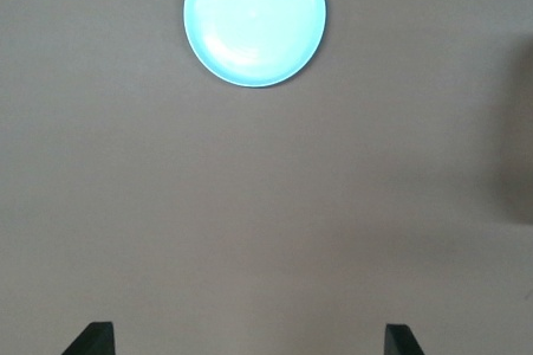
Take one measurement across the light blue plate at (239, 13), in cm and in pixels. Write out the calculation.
Real size ~ 18.5 cm
Opposite edges: (184, 13), (325, 13)
Apparent size = 325 - 184 = 141 px
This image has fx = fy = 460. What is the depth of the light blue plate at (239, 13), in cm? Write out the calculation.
Depth = focal length * real size / apparent size = 460 * 18.5 / 141 = 60.4 cm
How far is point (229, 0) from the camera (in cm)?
60.4
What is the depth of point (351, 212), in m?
0.650
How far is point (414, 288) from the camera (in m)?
0.663
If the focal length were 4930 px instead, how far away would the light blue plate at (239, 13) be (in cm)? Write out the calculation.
Depth = focal length * real size / apparent size = 4930 * 18.5 / 141 = 646.8 cm
